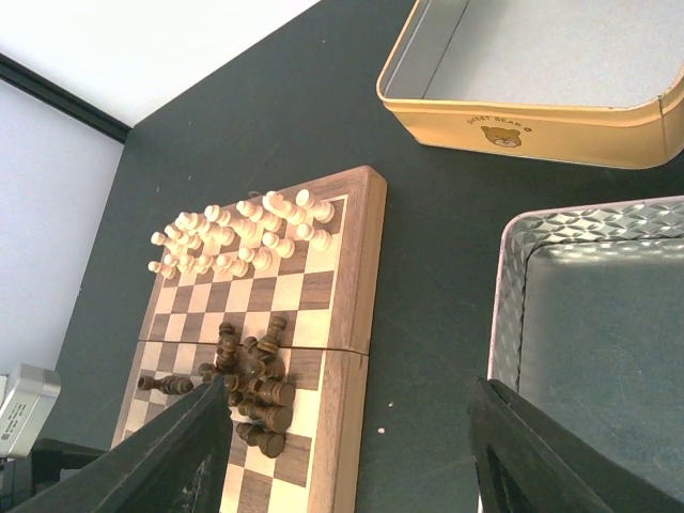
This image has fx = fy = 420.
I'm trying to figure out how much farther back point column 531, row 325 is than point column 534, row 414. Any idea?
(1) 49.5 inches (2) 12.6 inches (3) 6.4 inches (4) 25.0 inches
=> (3)
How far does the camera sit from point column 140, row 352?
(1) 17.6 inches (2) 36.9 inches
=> (1)
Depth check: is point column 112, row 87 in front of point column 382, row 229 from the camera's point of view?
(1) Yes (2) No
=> (2)
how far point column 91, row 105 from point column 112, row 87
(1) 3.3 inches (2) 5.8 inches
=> (1)
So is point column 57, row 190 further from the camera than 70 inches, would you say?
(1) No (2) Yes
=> (1)
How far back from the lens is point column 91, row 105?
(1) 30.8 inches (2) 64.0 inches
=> (1)
